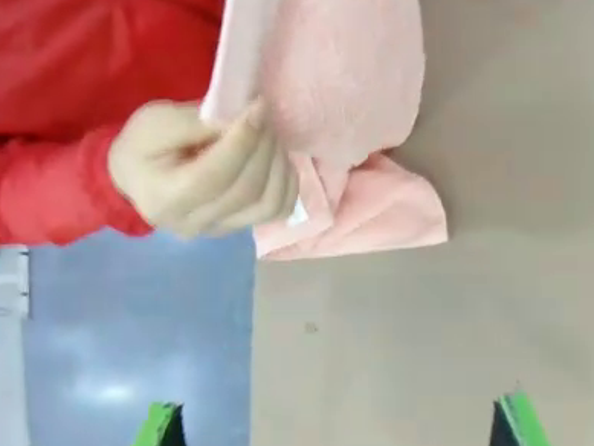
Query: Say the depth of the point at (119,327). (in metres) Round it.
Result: 2.49 metres, roughly.
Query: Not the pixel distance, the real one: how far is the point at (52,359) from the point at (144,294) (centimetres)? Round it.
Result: Best guess: 104 centimetres.
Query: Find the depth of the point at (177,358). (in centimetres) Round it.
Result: Its depth is about 222 centimetres.
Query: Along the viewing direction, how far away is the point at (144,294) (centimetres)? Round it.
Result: The point at (144,294) sits about 237 centimetres away.
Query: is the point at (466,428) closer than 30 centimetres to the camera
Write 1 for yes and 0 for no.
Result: 0
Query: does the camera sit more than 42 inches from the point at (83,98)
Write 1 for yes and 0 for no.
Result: 0
